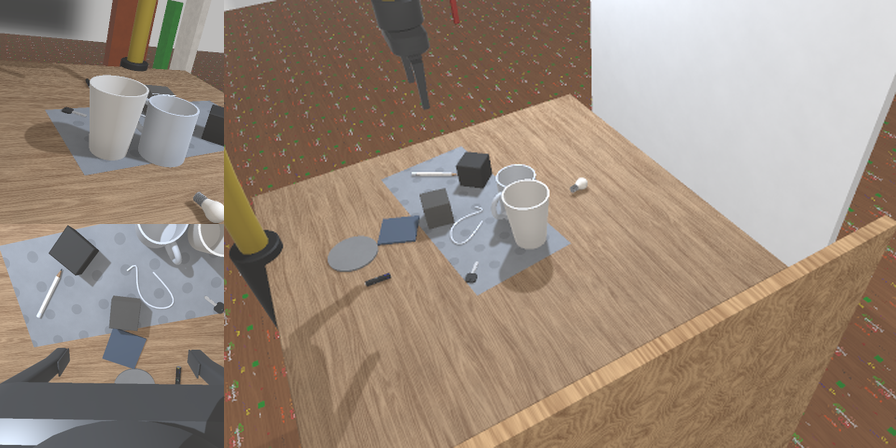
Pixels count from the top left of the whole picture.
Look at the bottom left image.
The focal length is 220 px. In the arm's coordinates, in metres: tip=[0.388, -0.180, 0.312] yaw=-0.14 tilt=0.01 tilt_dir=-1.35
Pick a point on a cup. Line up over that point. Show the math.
Cup: pixel (223, 237)
Where the gripper would land: (128, 305)
Offset right in the picture ~ 0.160 m
Offset up in the picture ~ 0.111 m
Picture right, in the arm's axes = (cos(yaw), sin(yaw)) = (cos(-0.14), sin(-0.14)) = (0.990, -0.140)
Picture up, in the arm's axes = (-sin(yaw), cos(yaw)) = (0.140, 0.990)
Move = offset right * picture right + offset up * picture up = 0.160 * (0.990, -0.140) + 0.111 * (0.140, 0.990) = (0.174, 0.087) m
Target = tip + move = (0.388, -0.180) + (0.174, 0.087) = (0.562, -0.093) m
Distance to move = sqrt(0.174**2 + 0.087**2) = 0.195 m
Lined up before moving (within 0.02 m)? 0.195 >= 0.02, so no
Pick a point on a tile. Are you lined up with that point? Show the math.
Tile: pixel (124, 348)
Where the gripper would land: (128, 305)
Offset right in the picture ~ -0.009 m
Offset up in the picture ~ -0.099 m
Picture right, in the arm's axes = (cos(yaw), sin(yaw)) = (cos(-0.14), sin(-0.14)) = (0.990, -0.140)
Picture up, in the arm's axes = (-sin(yaw), cos(yaw)) = (0.140, 0.990)
Move = offset right * picture right + offset up * picture up = -0.009 * (0.990, -0.140) + (-0.099) * (0.140, 0.990) = (-0.023, -0.097) m
Target = tip + move = (0.388, -0.180) + (-0.023, -0.097) = (0.365, -0.277) m
Distance to move = sqrt((-0.023)**2 + (-0.097)**2) = 0.100 m
Lined up (within 0.02 m)? 0.100 >= 0.02, so no
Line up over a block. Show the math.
Block: pixel (124, 313)
Where the gripper would land: (128, 305)
Offset right in the picture ~ -0.008 m
Offset up in the picture ~ -0.015 m
Picture right, in the arm's axes = (cos(yaw), sin(yaw)) = (cos(-0.14), sin(-0.14)) = (0.990, -0.140)
Picture up, in the arm's axes = (-sin(yaw), cos(yaw)) = (0.140, 0.990)
Move = offset right * picture right + offset up * picture up = -0.008 * (0.990, -0.140) + (-0.015) * (0.140, 0.990) = (-0.010, -0.014) m
Target = tip + move = (0.388, -0.180) + (-0.010, -0.014) = (0.378, -0.194) m
Distance to move = sqrt((-0.010)**2 + (-0.014)**2) = 0.017 m
Lined up before moving (within 0.02 m)? 0.017 < 0.02, so yes
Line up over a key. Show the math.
Key: pixel (217, 305)
Where the gripper would land: (128, 305)
Offset right in the picture ~ 0.173 m
Offset up in the picture ~ -0.009 m
Picture right, in the arm's axes = (cos(yaw), sin(yaw)) = (cos(-0.14), sin(-0.14)) = (0.990, -0.140)
Picture up, in the arm's axes = (-sin(yaw), cos(yaw)) = (0.140, 0.990)
Move = offset right * picture right + offset up * picture up = 0.173 * (0.990, -0.140) + (-0.009) * (0.140, 0.990) = (0.170, -0.033) m
Target = tip + move = (0.388, -0.180) + (0.170, -0.033) = (0.558, -0.213) m
Distance to move = sqrt(0.170**2 + (-0.033)**2) = 0.173 m
Lined up before moving (within 0.02 m)? 0.173 >= 0.02, so no
